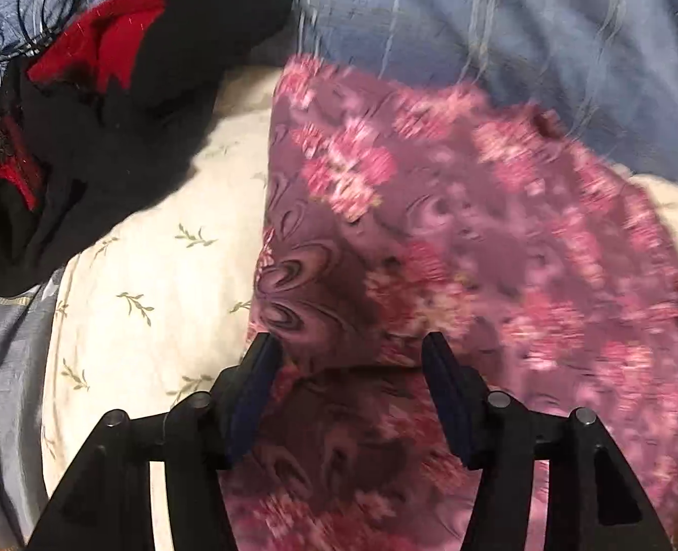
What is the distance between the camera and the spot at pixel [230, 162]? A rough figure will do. 178mm.
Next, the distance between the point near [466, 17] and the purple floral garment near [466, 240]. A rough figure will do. 183mm.
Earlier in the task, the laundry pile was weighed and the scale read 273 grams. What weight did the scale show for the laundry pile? The scale showed 273 grams.
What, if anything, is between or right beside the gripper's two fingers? A purple cloth with pink flowers lies between the fingers, but it isn't clear whether they are touching it.
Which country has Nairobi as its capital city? Nairobi is the capital of Kenya.
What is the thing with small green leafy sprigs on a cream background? It is a piece of cream cloth with a leaf print.
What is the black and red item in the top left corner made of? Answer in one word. Fabric
